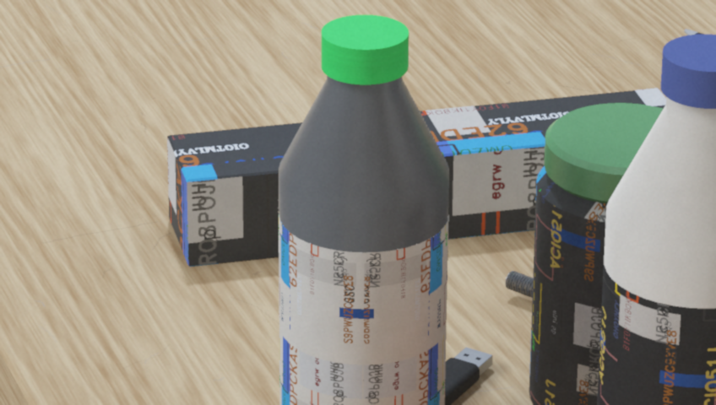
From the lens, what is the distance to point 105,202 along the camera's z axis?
132.2 cm

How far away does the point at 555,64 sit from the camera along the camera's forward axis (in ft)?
4.769

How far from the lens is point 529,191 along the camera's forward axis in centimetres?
129.1

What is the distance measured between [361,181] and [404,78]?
39.0cm

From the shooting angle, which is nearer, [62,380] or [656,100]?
[62,380]

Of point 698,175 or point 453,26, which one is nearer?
point 698,175

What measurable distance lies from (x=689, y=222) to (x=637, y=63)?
467 mm

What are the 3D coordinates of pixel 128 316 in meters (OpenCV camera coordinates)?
(-0.091, 0.046, 1.231)

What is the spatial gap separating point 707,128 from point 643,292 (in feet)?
0.191

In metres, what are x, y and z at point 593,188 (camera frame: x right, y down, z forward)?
(0.084, -0.005, 1.099)

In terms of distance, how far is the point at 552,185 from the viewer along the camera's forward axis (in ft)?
3.666

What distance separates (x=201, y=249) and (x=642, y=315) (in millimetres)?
300

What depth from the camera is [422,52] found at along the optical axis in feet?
4.807

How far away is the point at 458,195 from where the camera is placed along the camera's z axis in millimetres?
1284

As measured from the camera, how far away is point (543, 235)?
3.686ft

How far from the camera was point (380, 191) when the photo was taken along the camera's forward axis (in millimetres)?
1053

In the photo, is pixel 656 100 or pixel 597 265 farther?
pixel 656 100

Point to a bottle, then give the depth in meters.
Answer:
(363, 232), 1.057 meters
